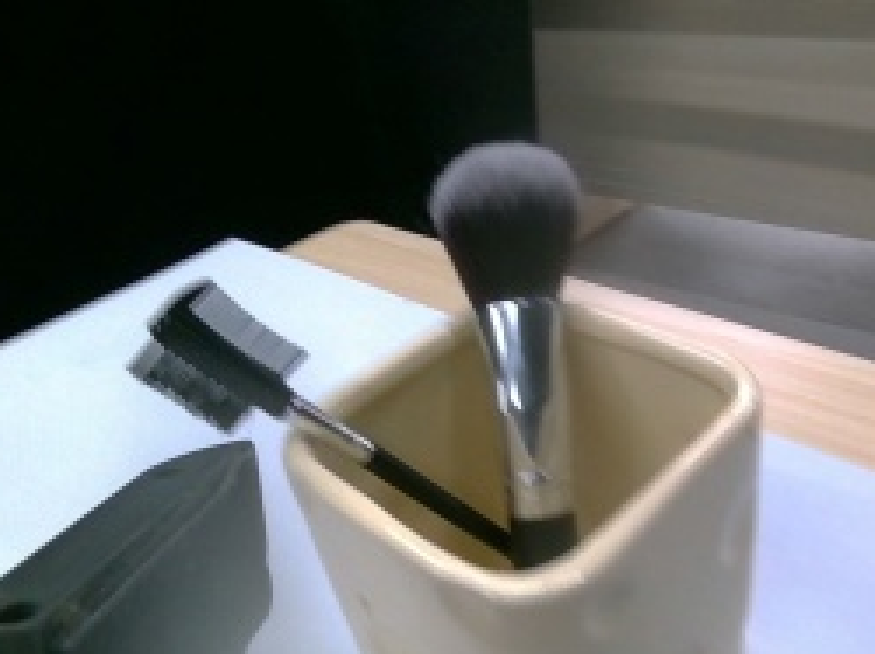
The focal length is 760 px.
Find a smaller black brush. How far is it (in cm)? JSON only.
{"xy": [218, 358], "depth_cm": 14.4}
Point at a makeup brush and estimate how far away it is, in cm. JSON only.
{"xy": [502, 204], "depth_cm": 17.2}
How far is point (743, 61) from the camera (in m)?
1.314
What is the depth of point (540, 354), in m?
0.176
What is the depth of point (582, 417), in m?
0.204
